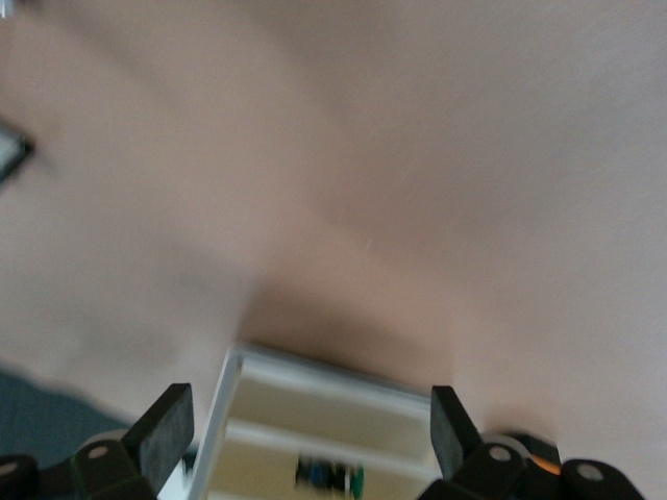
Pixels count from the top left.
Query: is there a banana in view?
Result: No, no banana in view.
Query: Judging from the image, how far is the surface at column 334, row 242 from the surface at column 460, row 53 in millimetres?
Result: 159
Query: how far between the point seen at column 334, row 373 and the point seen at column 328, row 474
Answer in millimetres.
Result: 117
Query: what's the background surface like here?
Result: It's a plain, smooth pinkish-beige surface with soft shadows on it.
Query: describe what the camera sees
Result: Two black gripper fingers at the bottom edge, with a pale, white-framed shelf-like or box-like object between them holding a small dark and green item, against a blurry beige surface.
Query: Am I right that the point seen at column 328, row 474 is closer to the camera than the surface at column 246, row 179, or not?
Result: No.
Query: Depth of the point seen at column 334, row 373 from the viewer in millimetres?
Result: 475
